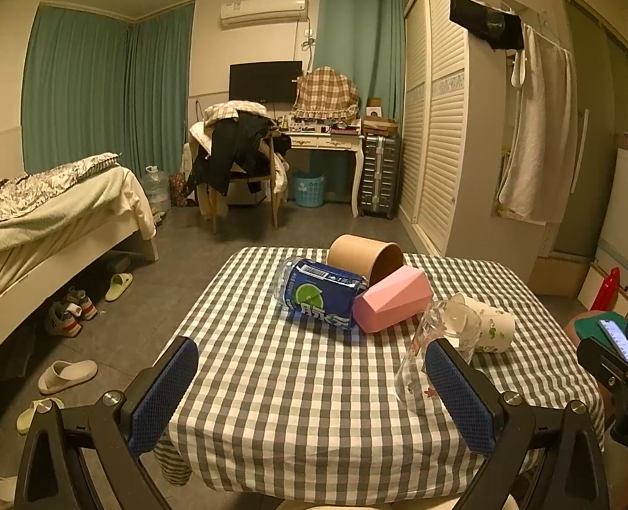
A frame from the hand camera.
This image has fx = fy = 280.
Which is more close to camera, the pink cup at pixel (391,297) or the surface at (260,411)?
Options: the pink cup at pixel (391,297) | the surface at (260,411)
the surface at (260,411)
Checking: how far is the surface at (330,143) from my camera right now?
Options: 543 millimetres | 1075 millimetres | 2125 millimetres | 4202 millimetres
2125 millimetres
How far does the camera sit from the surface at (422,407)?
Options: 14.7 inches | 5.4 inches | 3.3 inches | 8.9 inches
8.9 inches
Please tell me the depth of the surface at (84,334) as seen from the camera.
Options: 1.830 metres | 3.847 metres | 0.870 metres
0.870 metres
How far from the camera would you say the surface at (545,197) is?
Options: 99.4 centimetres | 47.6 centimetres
99.4 centimetres
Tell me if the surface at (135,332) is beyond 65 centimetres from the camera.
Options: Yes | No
Yes
